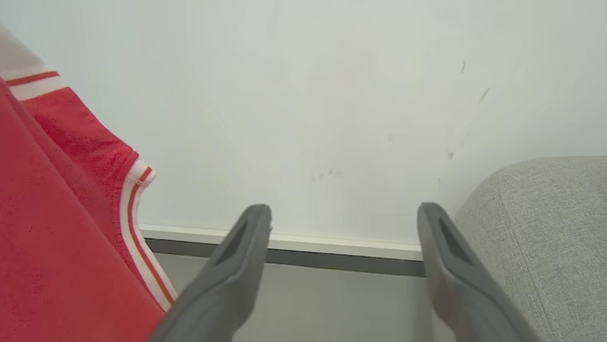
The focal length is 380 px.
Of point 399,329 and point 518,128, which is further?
point 399,329

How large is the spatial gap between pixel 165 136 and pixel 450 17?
0.453 m

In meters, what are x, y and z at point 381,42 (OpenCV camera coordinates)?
(0.100, -0.162, 0.469)

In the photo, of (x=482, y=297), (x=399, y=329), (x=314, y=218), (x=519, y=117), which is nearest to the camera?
(x=482, y=297)

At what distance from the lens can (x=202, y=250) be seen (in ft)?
2.345

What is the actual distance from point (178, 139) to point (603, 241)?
1.881 feet

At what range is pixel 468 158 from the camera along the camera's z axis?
0.507 m

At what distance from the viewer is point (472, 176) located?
0.518 meters

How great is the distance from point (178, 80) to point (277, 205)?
23.9cm

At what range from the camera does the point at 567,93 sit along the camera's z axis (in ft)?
1.416

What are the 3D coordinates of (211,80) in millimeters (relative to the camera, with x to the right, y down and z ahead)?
(-127, -126, 556)

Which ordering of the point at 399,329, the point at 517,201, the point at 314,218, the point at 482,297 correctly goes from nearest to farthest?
the point at 482,297, the point at 517,201, the point at 399,329, the point at 314,218

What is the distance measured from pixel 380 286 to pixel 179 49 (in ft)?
1.591

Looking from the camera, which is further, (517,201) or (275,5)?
(275,5)

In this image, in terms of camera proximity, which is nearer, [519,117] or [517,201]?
[517,201]

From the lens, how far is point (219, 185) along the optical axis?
2.112 feet

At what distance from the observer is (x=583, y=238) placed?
23.6 cm

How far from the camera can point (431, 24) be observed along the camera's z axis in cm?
44.3

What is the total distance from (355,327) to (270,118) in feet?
1.155

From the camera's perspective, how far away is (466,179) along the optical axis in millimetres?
523

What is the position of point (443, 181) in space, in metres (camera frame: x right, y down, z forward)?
(0.212, 0.014, 0.534)

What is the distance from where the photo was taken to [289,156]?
583mm

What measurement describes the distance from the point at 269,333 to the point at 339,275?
160 mm
